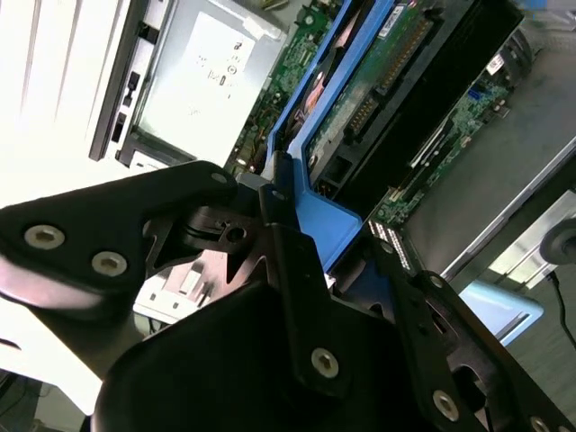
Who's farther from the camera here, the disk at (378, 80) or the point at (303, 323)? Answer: The disk at (378, 80)
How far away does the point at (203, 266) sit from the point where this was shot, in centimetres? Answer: 55.0cm
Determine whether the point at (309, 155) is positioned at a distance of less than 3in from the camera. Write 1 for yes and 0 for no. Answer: 0
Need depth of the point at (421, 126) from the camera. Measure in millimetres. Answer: 120mm
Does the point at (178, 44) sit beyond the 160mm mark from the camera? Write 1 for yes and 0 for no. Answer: 1
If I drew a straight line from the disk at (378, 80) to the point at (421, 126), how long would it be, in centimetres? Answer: 2.2cm
